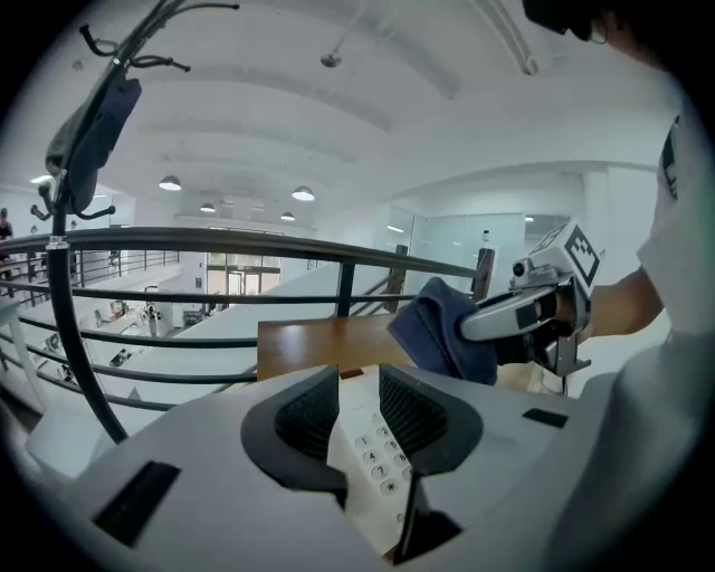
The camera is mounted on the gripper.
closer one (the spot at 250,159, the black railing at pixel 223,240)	The black railing at pixel 223,240.
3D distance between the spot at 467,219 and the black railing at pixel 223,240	5.86m.
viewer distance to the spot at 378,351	0.47m.
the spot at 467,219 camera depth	4.52m.
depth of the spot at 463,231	4.68m.
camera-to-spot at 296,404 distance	0.07m.
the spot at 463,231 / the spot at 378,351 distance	5.59m.
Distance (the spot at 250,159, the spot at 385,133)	3.99m.
